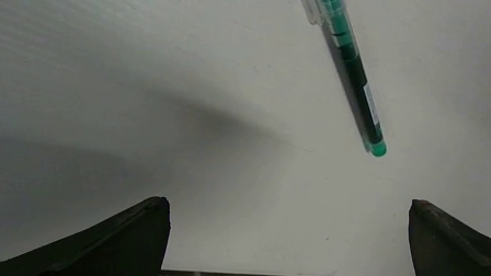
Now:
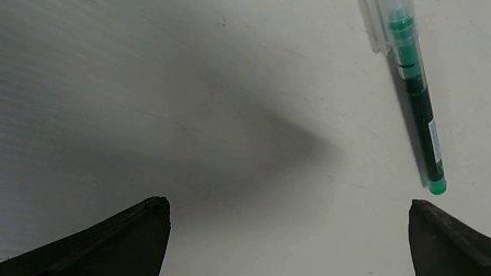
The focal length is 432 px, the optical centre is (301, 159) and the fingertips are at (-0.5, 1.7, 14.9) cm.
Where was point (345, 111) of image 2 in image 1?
[290, 78]
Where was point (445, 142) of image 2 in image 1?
[381, 107]
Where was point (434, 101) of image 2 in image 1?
[366, 66]
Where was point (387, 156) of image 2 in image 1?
[331, 120]
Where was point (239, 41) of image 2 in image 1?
[193, 14]
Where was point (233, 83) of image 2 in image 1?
[190, 54]
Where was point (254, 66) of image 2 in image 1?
[208, 37]
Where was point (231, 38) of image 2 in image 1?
[186, 12]
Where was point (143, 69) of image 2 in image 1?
[109, 40]
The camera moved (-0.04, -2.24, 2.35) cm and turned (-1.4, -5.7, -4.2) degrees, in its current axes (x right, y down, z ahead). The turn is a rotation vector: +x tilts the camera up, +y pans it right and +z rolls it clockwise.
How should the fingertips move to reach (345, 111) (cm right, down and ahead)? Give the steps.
In image 1: (290, 78)
Lens distortion: small
Without the rotation = (290, 78) rotated by (1.4, 5.7, 4.2) degrees = (339, 68)
Shift in y = 68 - 111 = -43 px
Pixels from centre = 68 - 159 = -91 px
Depth = (focal length * move down - pixels from centre * move ahead) / shift = (432 * (-2.24) - (-91) * 2.35) / (-43) = (-967.68 - (-213.85)) / (-43) = -753.83 / (-43) = 17.5 cm
Right of the camera = (x - centre x) * depth / focal length = (345 - 301) * 17.5 / 432 = 1.8 cm
Down from the camera = (y - centre y) * depth / focal length = (111 - 159) * 17.5 / 432 = -1.9 cm
Offset = (right, down, depth) - fingertips = (1.8, -1.9, 17.5) - (-0.5, 1.7, 14.9) = (2.3, -3.6, 2.6) cm
Between the fingers? no
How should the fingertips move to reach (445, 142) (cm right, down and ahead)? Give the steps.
In image 1: (381, 107)
Lens distortion: small
Without the rotation = (381, 107) rotated by (1.4, 5.7, 4.2) degrees = (431, 103)
Shift in y = 103 - 142 = -39 px
Pixels from centre = 103 - 159 = -56 px
Depth = (focal length * move down - pixels from centre * move ahead) / shift = (432 * (-2.24) - (-56) * 2.35) / (-39) = (-967.68 - (-131.6)) / (-39) = -836.08 / (-39) = 21.4 cm
Right of the camera = (x - centre x) * depth / focal length = (445 - 301) * 21.4 / 432 = 7.1 cm
Down from the camera = (y - centre y) * depth / focal length = (142 - 159) * 21.4 / 432 = -0.8 cm
Offset = (right, down, depth) - fingertips = (7.1, -0.8, 21.4) - (-0.5, 1.7, 14.9) = (7.6, -2.5, 6.5) cm
Between the fingers? no
